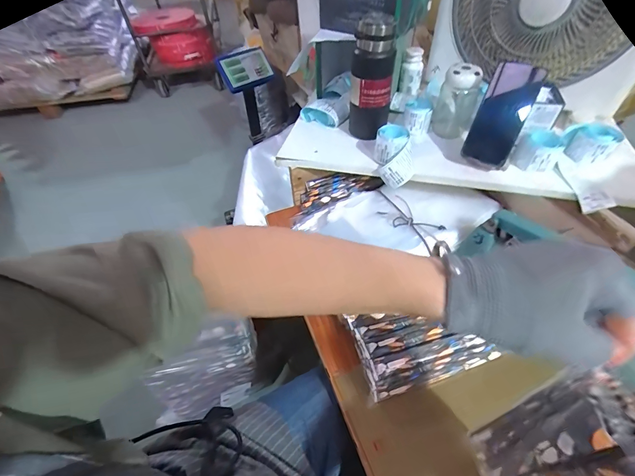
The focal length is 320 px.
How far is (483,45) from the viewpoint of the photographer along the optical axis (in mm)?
688

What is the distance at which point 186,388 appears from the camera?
0.719 m

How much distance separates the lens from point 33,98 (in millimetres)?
1927

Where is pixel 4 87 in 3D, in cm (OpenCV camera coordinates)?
(-180.8, -86.7, 186.0)

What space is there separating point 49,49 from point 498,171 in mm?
2322

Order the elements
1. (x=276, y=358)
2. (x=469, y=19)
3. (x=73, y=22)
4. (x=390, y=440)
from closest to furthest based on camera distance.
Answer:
(x=390, y=440) → (x=469, y=19) → (x=276, y=358) → (x=73, y=22)

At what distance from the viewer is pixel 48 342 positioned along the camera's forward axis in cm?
18.0

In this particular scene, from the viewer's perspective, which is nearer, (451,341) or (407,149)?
(451,341)

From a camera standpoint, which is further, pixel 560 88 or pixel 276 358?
pixel 276 358

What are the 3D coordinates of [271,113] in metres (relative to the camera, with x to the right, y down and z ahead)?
(-0.258, -0.699, 1.817)

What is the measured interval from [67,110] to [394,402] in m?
2.430

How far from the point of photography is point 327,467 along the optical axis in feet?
1.486

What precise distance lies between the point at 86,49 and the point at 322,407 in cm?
216.0

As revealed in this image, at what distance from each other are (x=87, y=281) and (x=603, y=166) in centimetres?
77.3

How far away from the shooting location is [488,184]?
0.600 metres

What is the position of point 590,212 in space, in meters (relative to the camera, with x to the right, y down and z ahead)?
(0.457, -0.043, 0.540)

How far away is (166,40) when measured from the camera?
1.831 m

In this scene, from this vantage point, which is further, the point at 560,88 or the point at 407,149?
the point at 560,88

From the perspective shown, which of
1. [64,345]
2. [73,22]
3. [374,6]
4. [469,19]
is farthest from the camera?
[73,22]

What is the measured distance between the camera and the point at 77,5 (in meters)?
1.588

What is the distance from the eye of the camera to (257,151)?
1176 mm

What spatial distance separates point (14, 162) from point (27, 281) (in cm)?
215.0

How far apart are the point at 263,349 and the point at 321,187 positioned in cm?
51.4
